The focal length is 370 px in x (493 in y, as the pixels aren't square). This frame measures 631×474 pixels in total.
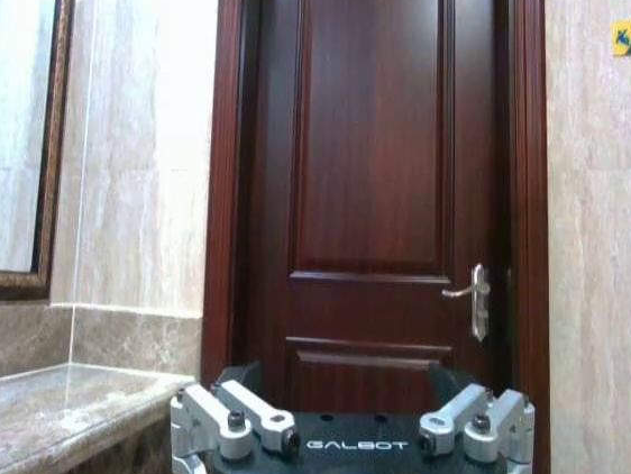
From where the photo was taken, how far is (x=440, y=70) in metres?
1.05

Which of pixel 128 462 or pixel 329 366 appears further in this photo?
pixel 329 366

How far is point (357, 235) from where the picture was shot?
1040mm

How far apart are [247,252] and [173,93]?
1.327 feet

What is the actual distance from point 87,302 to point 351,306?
74.3cm

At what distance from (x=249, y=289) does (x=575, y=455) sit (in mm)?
874

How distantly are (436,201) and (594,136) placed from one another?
0.39m

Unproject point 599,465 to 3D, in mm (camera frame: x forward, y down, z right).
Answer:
(795, 393, 650)

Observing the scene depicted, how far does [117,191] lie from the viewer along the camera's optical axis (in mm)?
1064

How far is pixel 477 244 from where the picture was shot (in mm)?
982

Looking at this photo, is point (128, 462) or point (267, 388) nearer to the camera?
point (128, 462)

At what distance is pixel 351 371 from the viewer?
3.287 ft

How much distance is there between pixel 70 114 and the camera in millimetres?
1058

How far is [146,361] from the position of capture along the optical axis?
973 millimetres

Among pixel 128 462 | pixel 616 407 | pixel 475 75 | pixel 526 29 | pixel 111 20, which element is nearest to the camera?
pixel 128 462

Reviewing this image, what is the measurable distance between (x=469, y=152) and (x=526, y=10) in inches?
11.44

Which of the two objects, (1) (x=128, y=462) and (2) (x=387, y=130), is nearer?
(1) (x=128, y=462)

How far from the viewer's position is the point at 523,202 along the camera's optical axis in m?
0.87

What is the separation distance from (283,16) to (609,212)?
3.219ft

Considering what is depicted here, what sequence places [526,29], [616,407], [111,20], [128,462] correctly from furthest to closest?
[111,20], [526,29], [616,407], [128,462]

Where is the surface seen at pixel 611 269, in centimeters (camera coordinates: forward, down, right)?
(83.4, 5.7, 70.3)

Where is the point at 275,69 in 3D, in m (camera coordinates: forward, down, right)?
(1.135, -0.386, -0.121)

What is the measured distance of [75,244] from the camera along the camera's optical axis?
41.49 inches
